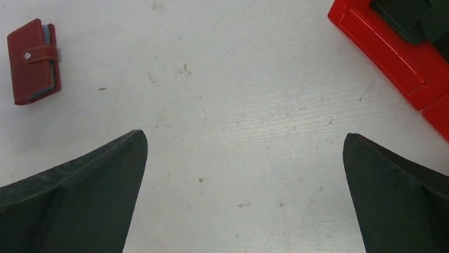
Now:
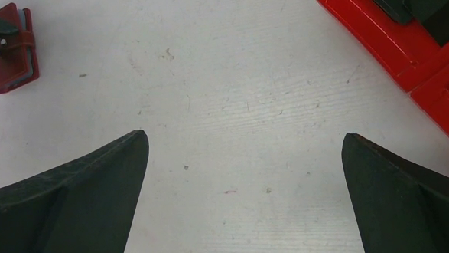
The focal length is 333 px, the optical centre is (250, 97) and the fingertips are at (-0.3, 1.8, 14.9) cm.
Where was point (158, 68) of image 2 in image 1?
[175, 83]
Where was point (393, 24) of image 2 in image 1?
[405, 45]
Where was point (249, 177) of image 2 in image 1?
[262, 191]
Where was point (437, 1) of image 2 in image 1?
[447, 23]
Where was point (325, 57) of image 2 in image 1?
[338, 75]
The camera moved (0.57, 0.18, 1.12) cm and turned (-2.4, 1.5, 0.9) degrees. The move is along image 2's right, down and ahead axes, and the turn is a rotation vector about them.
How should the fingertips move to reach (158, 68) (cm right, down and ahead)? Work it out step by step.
Same point in image 1: (175, 83)
Lens distortion: small
With the camera's turn undone = (175, 83) rotated by (2.4, -1.5, -0.9) degrees = (165, 70)
Parallax in x = 165 - 158 = 7 px, too small to triangulate
Estimated depth ~ 38.4 cm
Right of the camera = (x - centre x) * depth / focal length = (158 - 250) * 38.4 / 333 = -10.6 cm
Down from the camera = (y - centre y) * depth / focal length = (68 - 97) * 38.4 / 333 = -3.3 cm
From the fingertips = (right, down, depth) - fingertips = (-10.6, -3.3, 38.4) - (-0.3, 1.8, 14.9) = (-10.3, -5.1, 23.5) cm
Between the fingers? no
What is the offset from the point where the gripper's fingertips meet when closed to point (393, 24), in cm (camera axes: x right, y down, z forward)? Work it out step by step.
Same point in image 1: (405, 45)
Lens distortion: small
With the camera's turn undone = (405, 45) rotated by (2.4, -1.5, -0.9) degrees = (395, 29)
Parallax in y = 29 - 24 = 5 px, too small to triangulate
Estimated depth ~ 30.1 cm
Right of the camera = (x - centre x) * depth / focal length = (393 - 250) * 30.1 / 333 = 12.9 cm
Down from the camera = (y - centre y) * depth / focal length = (24 - 97) * 30.1 / 333 = -6.6 cm
From the fingertips = (right, down, depth) - fingertips = (12.9, -6.6, 30.1) - (-0.3, 1.8, 14.9) = (13.2, -8.4, 15.2) cm
Between the fingers? no
